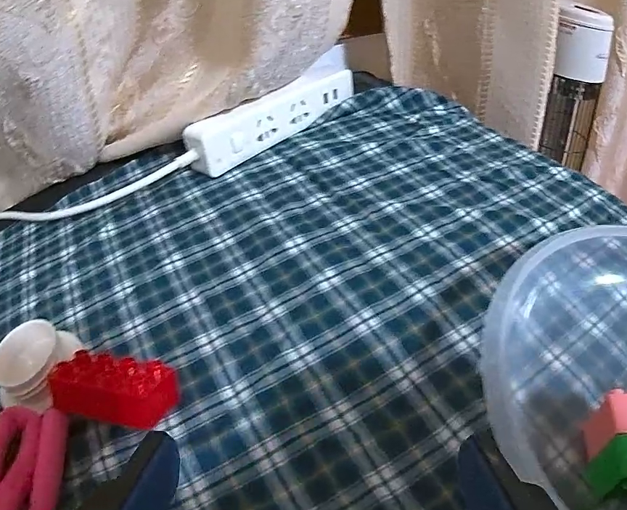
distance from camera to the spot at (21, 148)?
Roughly 33.9 cm from the viewpoint.
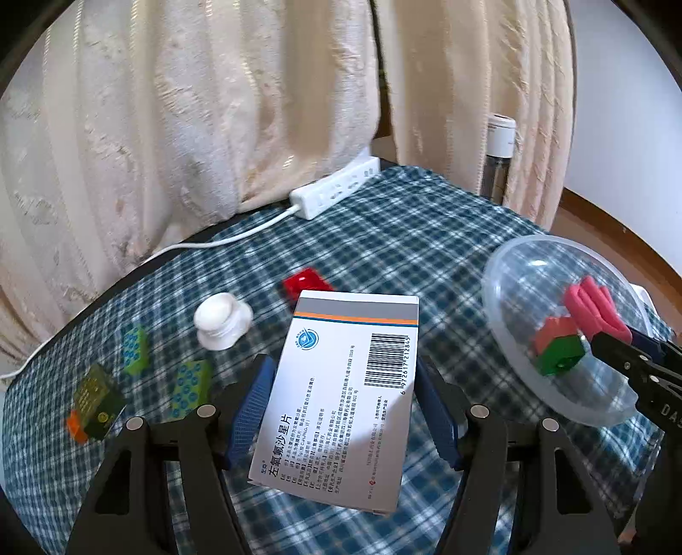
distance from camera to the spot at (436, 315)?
Roughly 22.9 cm from the viewpoint.
